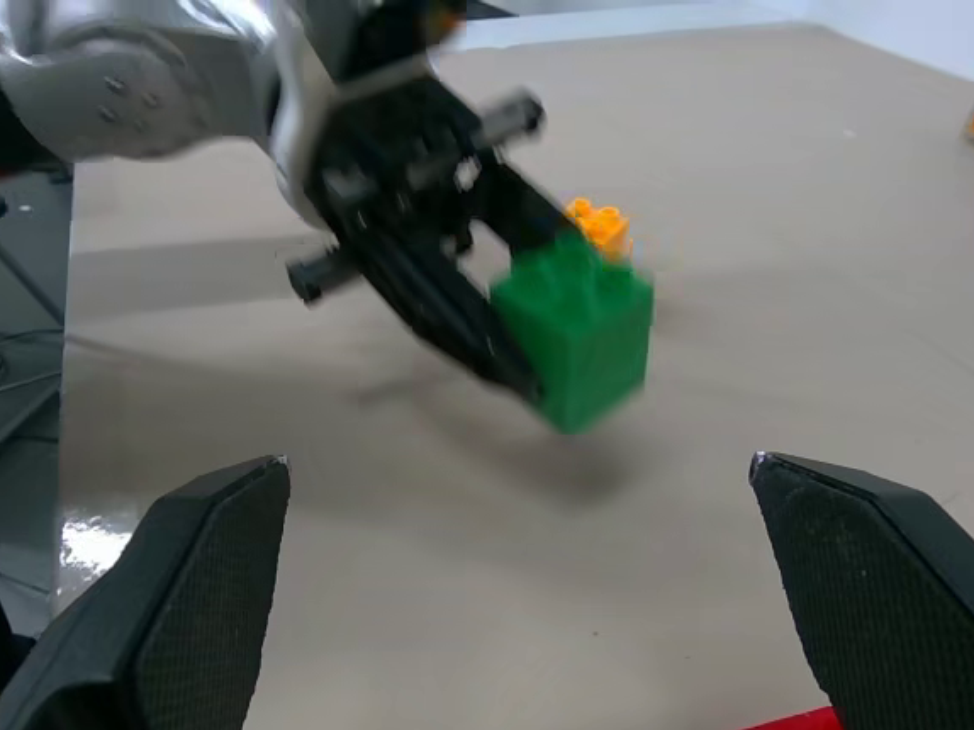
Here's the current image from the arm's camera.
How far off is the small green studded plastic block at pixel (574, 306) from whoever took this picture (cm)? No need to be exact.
Around 19 centimetres.
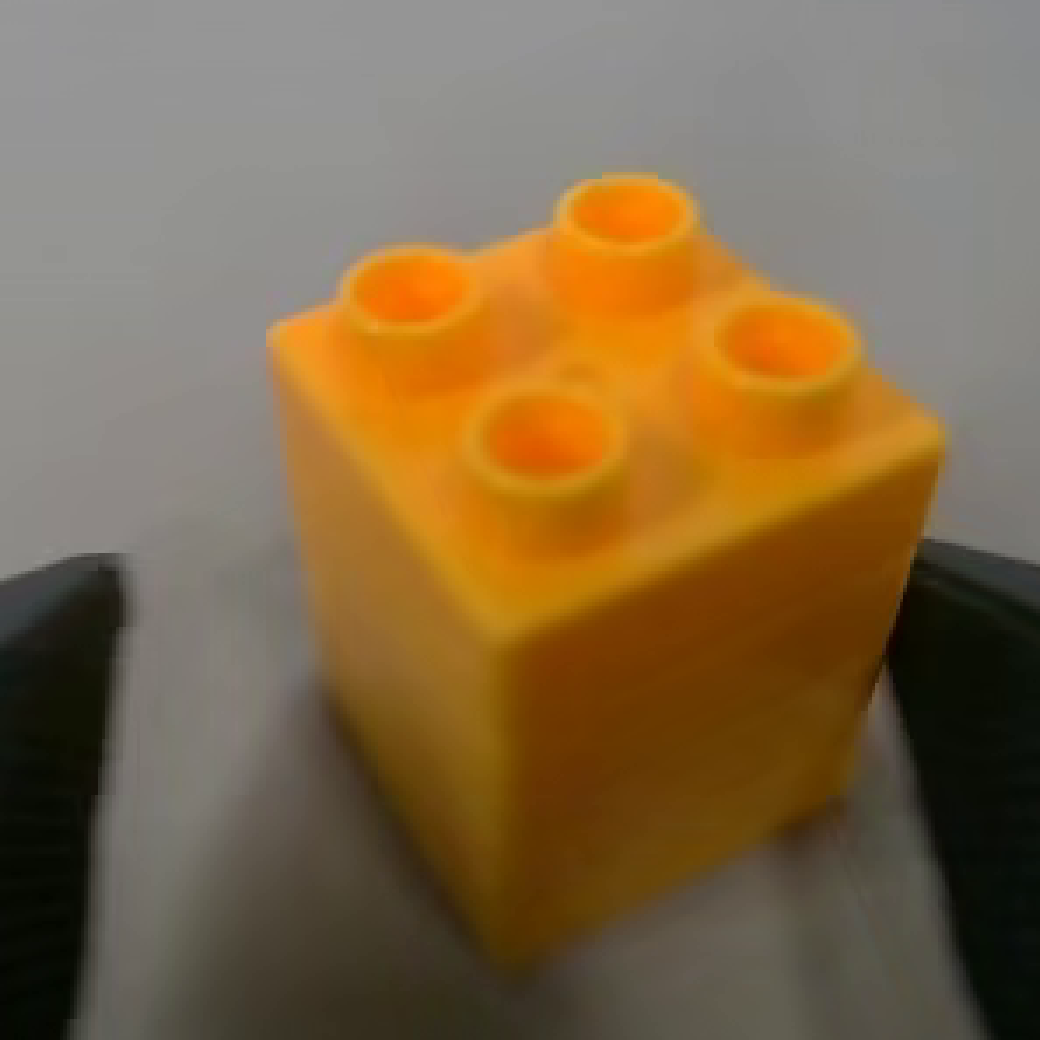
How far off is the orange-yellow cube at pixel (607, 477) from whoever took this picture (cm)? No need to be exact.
Around 7 centimetres.
